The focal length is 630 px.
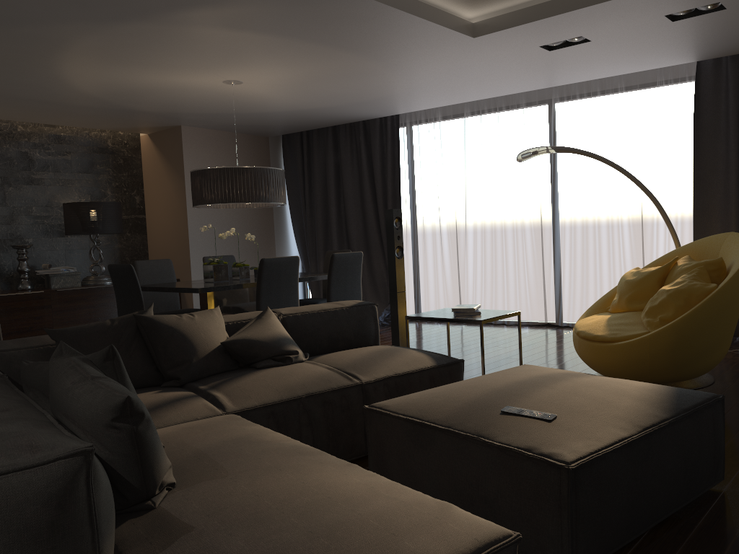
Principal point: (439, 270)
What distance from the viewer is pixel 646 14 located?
14.0ft

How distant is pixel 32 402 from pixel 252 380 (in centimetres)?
121

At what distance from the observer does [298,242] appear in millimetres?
8862

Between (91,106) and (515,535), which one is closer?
(515,535)

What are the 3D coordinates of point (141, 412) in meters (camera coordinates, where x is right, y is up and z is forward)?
(-0.73, -0.35, 1.57)

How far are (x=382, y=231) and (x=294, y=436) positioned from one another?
17.6 feet

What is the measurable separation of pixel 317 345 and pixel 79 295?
14.4 feet

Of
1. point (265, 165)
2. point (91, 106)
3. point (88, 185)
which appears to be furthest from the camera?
point (265, 165)

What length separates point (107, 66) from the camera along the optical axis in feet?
16.2

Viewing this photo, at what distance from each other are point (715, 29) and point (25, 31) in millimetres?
4752

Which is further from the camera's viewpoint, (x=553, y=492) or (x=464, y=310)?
(x=464, y=310)

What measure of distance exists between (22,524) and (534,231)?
6.23 m

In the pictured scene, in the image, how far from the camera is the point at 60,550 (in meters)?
1.24

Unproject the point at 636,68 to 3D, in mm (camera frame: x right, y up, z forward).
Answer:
(1796, 1833, 5764)

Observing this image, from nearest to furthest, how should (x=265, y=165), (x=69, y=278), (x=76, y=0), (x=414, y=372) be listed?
(x=414, y=372)
(x=76, y=0)
(x=69, y=278)
(x=265, y=165)

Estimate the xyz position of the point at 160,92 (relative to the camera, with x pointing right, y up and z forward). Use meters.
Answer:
(-2.57, 1.64, 5.85)

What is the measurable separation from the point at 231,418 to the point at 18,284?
18.4 feet

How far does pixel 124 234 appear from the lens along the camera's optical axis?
7.91 m

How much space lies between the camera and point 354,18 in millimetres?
4110

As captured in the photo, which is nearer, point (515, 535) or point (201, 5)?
point (515, 535)

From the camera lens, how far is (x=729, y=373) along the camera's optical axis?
4524 mm

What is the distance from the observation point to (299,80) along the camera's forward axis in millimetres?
5632

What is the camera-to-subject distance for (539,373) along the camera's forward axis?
287 cm
